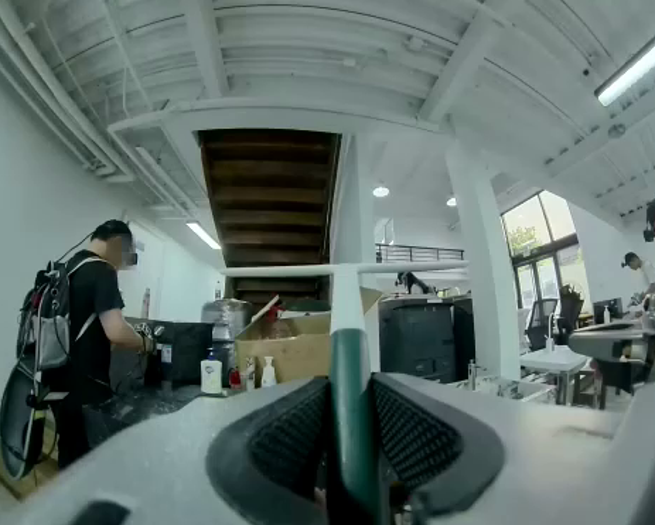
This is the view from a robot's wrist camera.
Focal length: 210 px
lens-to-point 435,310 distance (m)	1.40
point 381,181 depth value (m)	5.28
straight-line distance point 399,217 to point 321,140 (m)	5.64
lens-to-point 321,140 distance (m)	1.81
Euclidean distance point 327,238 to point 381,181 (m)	3.54
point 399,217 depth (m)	6.87
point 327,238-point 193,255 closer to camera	point 327,238
